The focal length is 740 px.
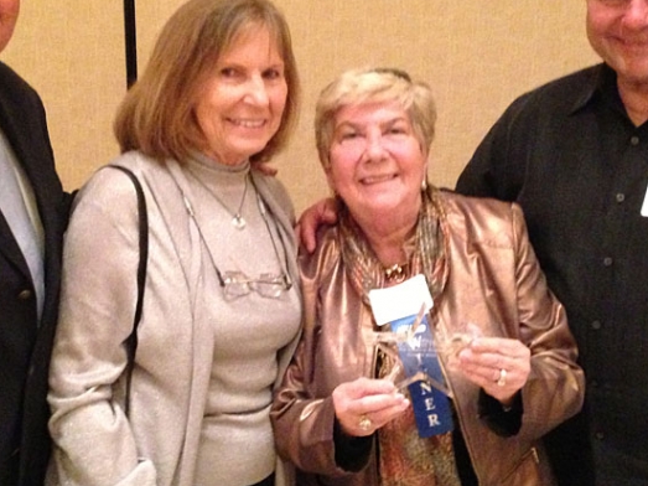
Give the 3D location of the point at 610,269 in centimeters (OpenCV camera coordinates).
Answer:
(58, 6, 157)

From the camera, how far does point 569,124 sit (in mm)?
1712

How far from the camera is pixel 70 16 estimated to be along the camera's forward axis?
7.51 feet

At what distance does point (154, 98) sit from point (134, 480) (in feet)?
2.30

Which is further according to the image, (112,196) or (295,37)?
(295,37)

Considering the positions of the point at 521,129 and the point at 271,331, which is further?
the point at 521,129

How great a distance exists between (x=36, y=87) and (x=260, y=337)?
1.39m

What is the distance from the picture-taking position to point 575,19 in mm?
2552

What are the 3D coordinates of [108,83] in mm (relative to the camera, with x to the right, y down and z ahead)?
(-695, -512, 2358)

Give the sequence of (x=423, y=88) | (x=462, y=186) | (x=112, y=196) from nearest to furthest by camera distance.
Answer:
(x=112, y=196) < (x=423, y=88) < (x=462, y=186)

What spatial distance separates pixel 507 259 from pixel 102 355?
81cm

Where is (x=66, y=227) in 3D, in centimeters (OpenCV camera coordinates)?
(-49, -3, 138)

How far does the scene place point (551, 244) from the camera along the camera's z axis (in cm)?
165

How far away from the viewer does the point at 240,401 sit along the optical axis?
4.63ft

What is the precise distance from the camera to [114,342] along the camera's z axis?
1288 mm

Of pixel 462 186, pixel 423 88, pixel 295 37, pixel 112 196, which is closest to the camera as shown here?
pixel 112 196

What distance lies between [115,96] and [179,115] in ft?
3.55

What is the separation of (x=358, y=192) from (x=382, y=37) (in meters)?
1.12

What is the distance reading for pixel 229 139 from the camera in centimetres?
142

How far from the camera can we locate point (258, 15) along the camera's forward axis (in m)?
1.41

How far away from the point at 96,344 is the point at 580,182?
1.06 meters

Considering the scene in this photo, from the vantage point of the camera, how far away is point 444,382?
4.41ft

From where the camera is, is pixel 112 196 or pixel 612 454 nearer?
pixel 112 196
